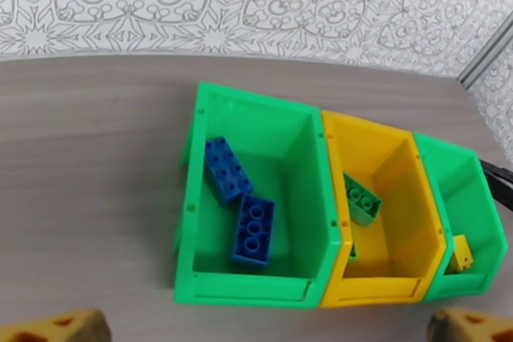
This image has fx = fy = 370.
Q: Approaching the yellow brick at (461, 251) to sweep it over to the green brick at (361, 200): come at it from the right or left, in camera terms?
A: right
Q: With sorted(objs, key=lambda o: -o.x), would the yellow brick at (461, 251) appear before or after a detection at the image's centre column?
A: before
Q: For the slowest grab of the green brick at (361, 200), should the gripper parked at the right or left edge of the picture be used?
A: left
